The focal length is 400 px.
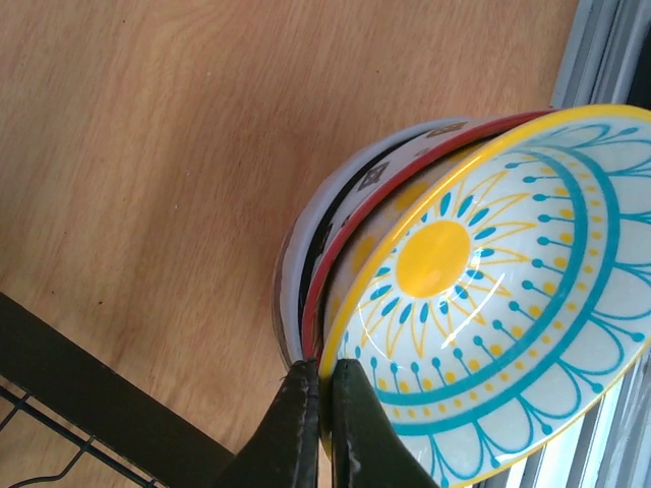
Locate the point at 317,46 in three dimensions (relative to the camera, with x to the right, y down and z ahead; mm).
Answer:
(-3, -114, 231)

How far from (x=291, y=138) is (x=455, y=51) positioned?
0.116m

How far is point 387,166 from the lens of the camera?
0.105 m

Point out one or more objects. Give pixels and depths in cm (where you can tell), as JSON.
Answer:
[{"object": "red-rimmed bowl", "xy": [336, 254], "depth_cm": 9.8}, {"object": "white bowl", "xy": [295, 244]}, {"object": "top bowl", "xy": [488, 295], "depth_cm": 15.3}]

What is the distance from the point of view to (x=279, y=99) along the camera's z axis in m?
0.227

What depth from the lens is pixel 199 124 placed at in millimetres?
221

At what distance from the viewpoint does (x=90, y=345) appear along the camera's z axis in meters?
0.209

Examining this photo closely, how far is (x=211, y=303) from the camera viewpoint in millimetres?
218

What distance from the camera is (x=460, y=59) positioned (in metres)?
0.244

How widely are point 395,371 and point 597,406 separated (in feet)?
0.612

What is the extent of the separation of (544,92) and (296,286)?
9.02 inches

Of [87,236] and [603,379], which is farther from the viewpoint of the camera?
[87,236]

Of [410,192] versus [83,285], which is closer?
[410,192]

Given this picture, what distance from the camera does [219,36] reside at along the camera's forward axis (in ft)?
0.734

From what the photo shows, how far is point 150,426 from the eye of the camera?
0.541ft

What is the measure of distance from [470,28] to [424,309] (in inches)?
7.56

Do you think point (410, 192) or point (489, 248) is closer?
point (410, 192)

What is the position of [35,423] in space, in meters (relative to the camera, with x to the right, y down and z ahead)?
(-0.148, 0.094, 0.203)
